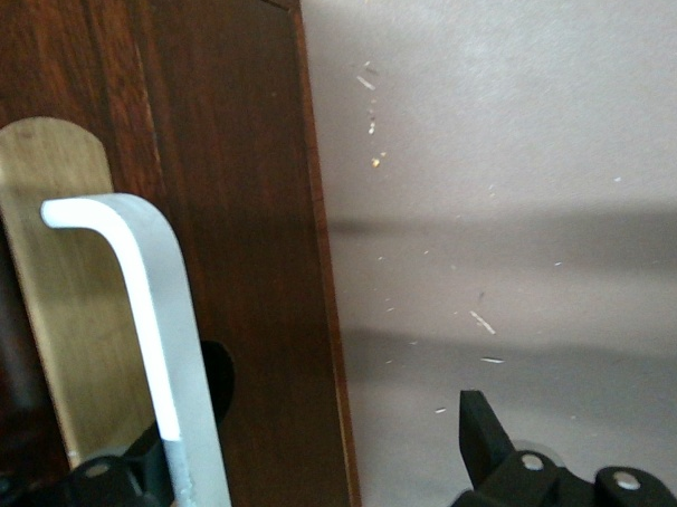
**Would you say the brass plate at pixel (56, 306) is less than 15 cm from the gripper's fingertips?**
Yep.

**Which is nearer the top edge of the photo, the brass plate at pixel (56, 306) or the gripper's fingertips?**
The brass plate at pixel (56, 306).

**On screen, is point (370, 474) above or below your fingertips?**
Below.

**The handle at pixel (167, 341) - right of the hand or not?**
Nope.

